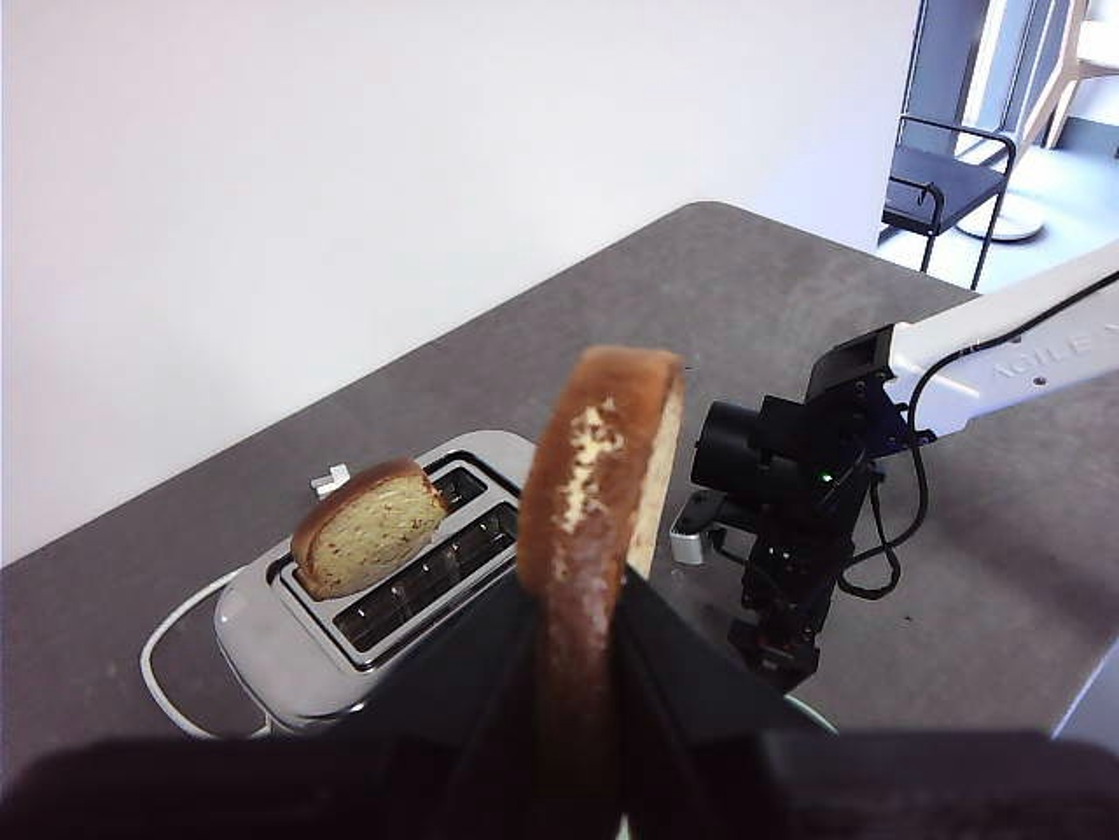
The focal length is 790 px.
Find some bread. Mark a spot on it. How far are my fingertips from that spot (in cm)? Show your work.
Where the fingertips would meet: at (579, 611), depth ≈ 12.3 cm
Bread: at (375, 524), depth ≈ 53.4 cm
Forward = object depth − fingertip depth = 53.4 − 12.3 = 41.1 cm
Right of the fingertips ≈ -13.4 cm
Down from the fingertips ≈ 4.0 cm
Straight-line distance = √(forward² + right² + down²) = √(41.1² + (-13.4)² + 4.0²) = 43.4 cm
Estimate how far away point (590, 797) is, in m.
0.105
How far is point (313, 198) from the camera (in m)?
0.859
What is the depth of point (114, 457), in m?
0.835
